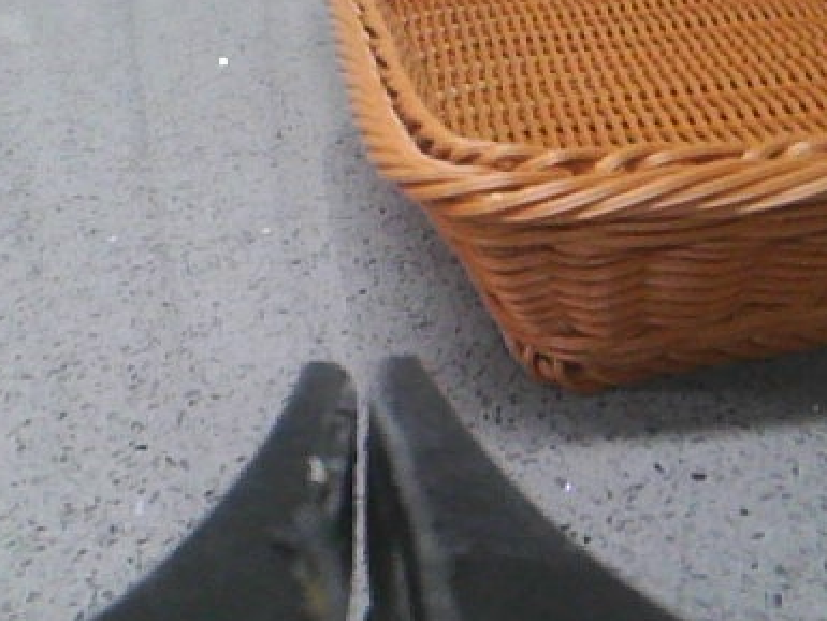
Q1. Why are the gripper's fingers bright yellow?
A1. They're not; they're dark grey or black.

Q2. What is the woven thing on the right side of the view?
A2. A wicker basket.

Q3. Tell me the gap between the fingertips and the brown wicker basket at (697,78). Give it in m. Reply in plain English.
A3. The fingertips are 0.293 m from the brown wicker basket at (697,78).

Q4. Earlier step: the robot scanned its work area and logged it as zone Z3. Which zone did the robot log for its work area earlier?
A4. The robot logged its work area as zone Z3.

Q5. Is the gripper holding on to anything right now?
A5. No, nothing.

